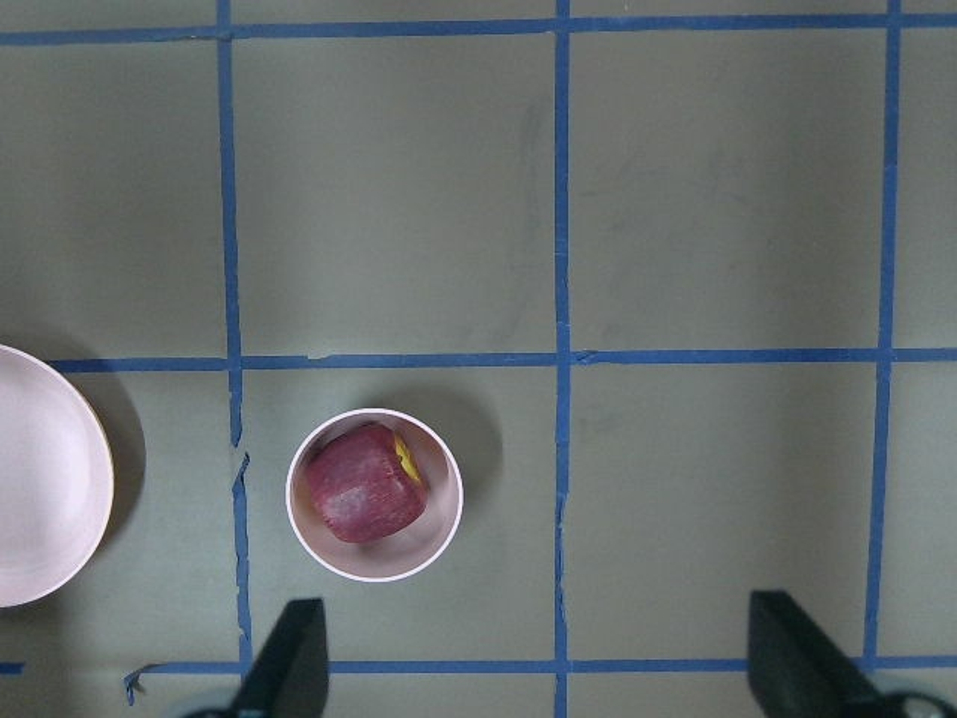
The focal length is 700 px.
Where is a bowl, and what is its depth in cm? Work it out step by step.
Location: (399, 554)
Edge pixels: (374, 409), (374, 581)
Apparent size = 581 - 409 = 172 px
Real size ≈ 12.4 cm
Distance from the camera = focal length × real size / apparent size = 700 × 12.4 / 172 = 50.5 cm
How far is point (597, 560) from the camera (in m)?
0.53
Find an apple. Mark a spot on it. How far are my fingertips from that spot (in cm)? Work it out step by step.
Where the fingertips would meet: pixel (533, 611), depth ≈ 16.0 cm
Apple: pixel (367, 485), depth ≈ 48.6 cm
Ahead = object depth - fingertip depth = 48.6 - 16.0 = 32.6 cm
Right of the fingertips ≈ -9.1 cm
Down from the fingertips ≈ 2.9 cm
Distance = √(ahead² + right² + down²) = √(32.6² + (-9.1)² + 2.9²) = 34.0 cm
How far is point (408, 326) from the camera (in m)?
0.52
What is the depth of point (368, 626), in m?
0.54
